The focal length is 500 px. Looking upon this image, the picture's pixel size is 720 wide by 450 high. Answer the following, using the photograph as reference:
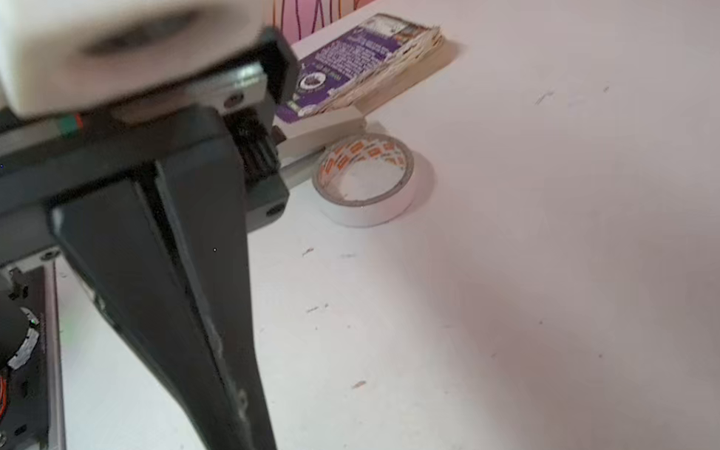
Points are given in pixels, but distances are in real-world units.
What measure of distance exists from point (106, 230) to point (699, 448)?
0.326 metres

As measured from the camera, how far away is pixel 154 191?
10.9cm

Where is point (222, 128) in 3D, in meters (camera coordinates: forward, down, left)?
(0.115, -0.022, 0.034)

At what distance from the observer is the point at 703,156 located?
43.6cm

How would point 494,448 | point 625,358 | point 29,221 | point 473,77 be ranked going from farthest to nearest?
point 473,77
point 625,358
point 494,448
point 29,221

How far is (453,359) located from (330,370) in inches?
3.24

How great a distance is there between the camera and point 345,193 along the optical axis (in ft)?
1.475

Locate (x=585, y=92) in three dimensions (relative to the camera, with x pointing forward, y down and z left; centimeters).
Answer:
(50.6, -11.5, -19.9)

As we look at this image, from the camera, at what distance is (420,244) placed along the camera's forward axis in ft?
1.372

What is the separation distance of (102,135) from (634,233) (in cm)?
38.5

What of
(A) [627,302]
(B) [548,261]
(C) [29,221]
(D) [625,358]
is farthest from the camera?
(B) [548,261]

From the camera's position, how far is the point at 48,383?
378 mm

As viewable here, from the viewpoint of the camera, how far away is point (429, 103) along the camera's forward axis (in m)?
0.534

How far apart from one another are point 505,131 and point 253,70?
15.35 inches

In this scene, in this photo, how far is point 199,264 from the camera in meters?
0.108

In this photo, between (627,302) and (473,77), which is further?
(473,77)

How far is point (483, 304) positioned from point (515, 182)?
0.118 metres

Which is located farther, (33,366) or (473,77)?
(473,77)

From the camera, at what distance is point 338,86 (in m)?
0.532

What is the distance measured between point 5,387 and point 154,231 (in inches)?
14.99

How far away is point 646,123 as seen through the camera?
468 millimetres

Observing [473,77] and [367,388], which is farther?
[473,77]

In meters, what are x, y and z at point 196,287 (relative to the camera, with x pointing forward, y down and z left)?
(0.109, 0.013, 0.038)
